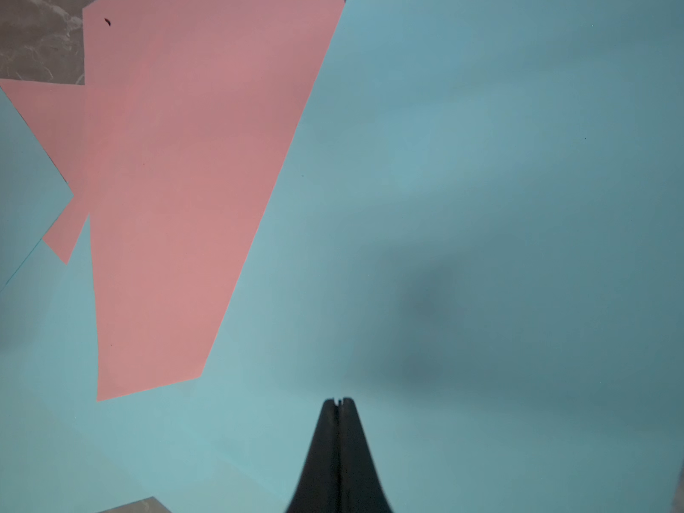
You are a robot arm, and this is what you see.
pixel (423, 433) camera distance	14.1 cm.
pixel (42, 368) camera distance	20.2 cm.
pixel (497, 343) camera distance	13.8 cm.
